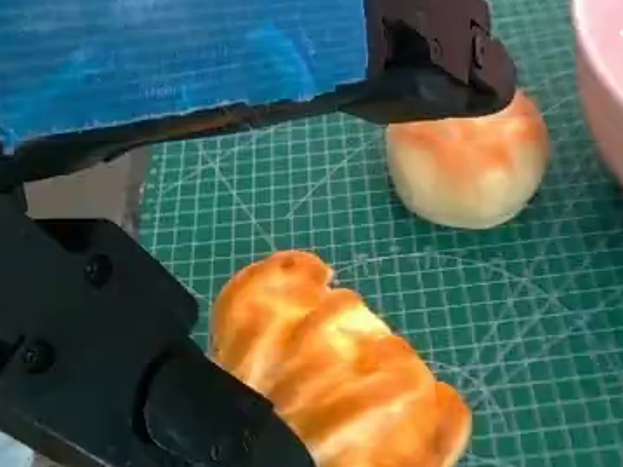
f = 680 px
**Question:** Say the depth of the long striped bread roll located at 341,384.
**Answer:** 24.3 centimetres

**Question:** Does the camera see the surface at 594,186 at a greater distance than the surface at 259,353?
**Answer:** yes

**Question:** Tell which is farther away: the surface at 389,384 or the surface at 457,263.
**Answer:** the surface at 457,263

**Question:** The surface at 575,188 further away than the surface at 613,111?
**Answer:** yes

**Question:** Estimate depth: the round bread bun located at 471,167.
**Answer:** 28.9 centimetres

